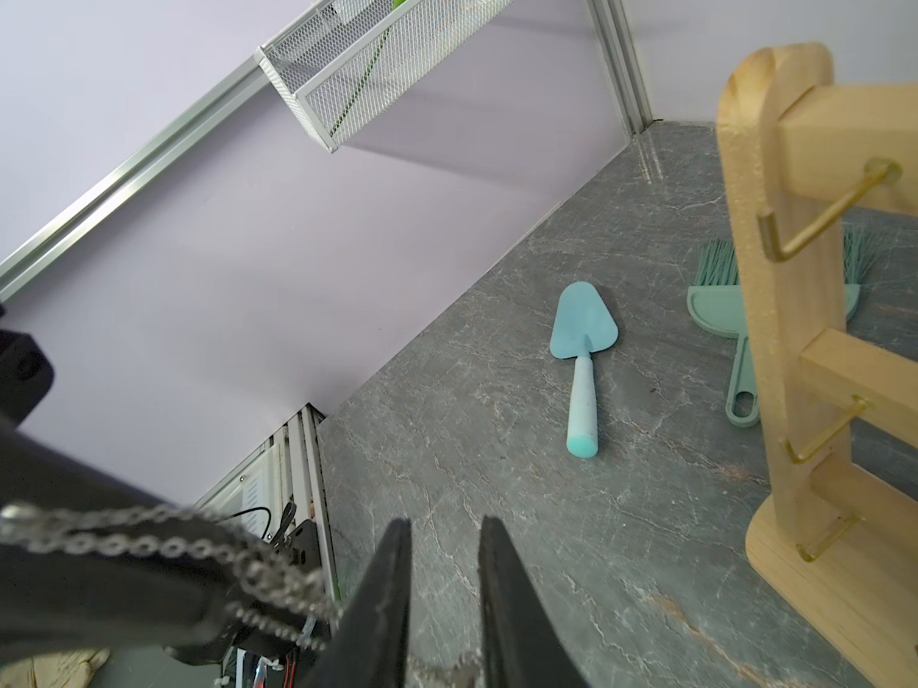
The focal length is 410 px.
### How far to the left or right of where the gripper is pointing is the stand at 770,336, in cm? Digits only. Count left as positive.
-11.5

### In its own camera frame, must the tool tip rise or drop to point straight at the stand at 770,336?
up

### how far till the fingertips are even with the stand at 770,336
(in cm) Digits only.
6.3

